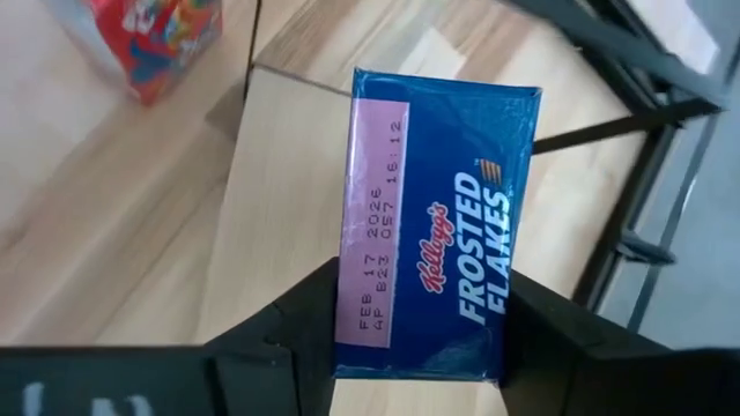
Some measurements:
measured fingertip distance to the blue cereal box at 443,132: 46 mm
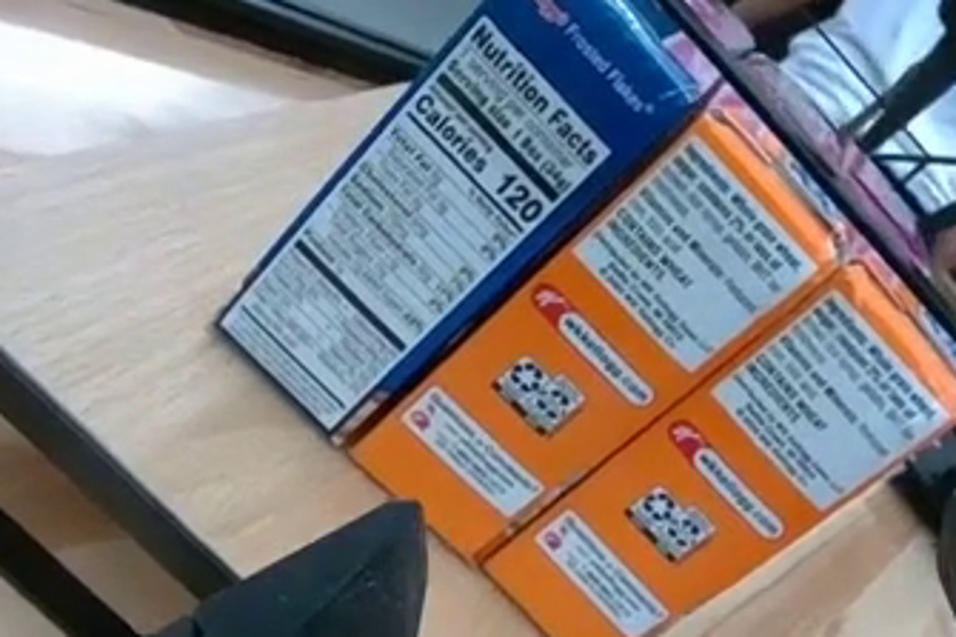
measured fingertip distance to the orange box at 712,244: 84 mm
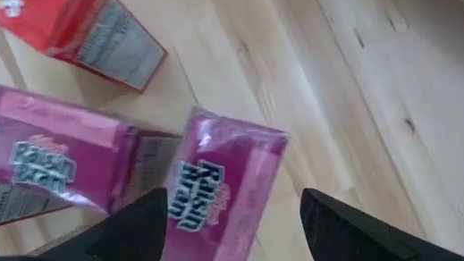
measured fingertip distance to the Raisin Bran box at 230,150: 20 mm
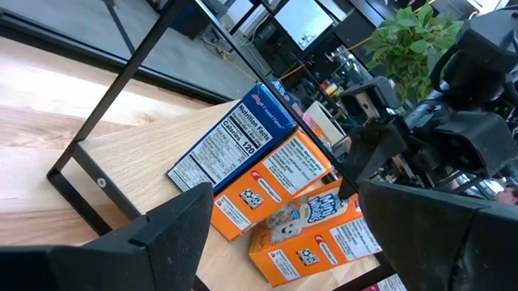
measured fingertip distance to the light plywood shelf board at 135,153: 169 mm
